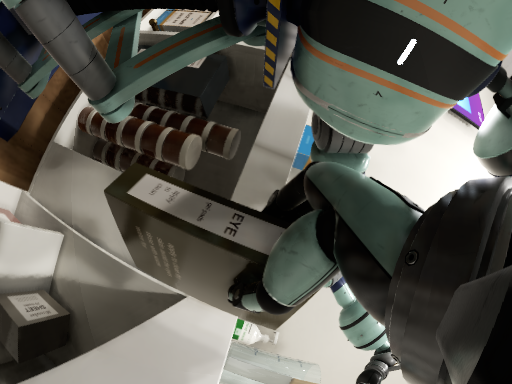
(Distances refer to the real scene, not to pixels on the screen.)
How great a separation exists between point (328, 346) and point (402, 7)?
970 mm

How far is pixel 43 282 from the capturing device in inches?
14.79

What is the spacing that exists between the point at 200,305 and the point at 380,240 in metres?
0.38

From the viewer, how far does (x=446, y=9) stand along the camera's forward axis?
9.1 cm

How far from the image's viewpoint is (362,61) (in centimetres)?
17.8

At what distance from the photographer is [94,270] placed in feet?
1.38

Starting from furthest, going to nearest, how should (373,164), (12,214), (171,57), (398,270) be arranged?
(373,164), (12,214), (171,57), (398,270)

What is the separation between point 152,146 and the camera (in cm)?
59.6

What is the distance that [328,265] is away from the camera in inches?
3.34

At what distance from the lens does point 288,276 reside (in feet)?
0.30

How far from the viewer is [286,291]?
0.10 metres

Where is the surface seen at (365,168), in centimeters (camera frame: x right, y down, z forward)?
(19.3, -4.1, 38.2)

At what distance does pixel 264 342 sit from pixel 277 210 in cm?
70.3

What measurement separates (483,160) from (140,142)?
762mm

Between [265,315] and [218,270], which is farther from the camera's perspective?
[265,315]

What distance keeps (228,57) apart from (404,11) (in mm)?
701

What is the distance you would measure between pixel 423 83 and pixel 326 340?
88.5 cm

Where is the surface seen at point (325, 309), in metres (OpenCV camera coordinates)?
(0.259, 0.437, 0.774)

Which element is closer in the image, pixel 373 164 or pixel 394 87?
pixel 394 87

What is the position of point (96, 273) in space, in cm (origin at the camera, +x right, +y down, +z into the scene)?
(-35.6, 18.2, 41.9)

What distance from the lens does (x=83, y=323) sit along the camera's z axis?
38.4cm

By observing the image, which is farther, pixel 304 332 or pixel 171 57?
pixel 304 332

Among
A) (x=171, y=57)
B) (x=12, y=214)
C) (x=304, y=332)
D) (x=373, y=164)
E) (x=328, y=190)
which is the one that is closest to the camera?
(x=328, y=190)
